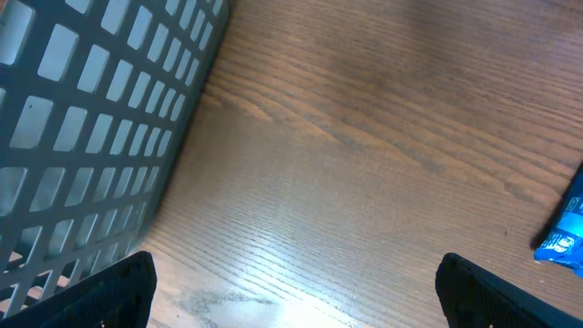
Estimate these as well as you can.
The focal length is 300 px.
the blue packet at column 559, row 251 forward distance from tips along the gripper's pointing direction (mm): 134
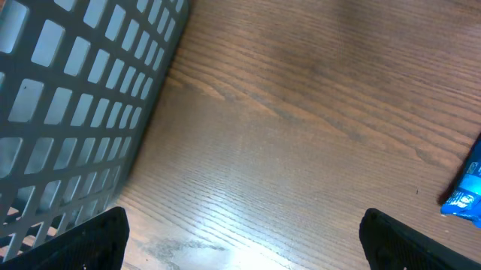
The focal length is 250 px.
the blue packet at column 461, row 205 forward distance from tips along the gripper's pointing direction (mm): 135
